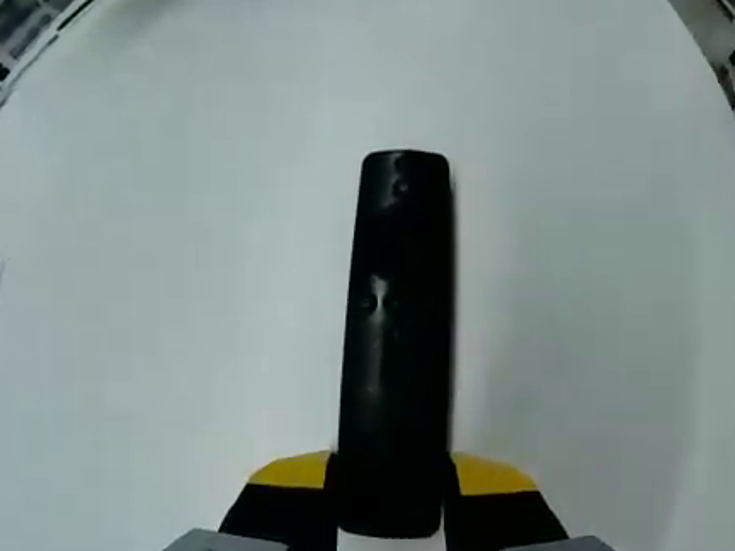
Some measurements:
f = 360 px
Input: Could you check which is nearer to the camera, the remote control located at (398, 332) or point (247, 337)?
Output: The remote control located at (398, 332).
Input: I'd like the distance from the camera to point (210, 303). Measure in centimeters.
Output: 15.4 centimeters.
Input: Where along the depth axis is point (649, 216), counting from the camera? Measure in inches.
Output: 5.7 inches.
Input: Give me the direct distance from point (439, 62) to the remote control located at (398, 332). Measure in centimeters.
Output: 16.4 centimeters.
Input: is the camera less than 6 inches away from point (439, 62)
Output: No.
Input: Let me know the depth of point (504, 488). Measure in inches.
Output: 3.0 inches.
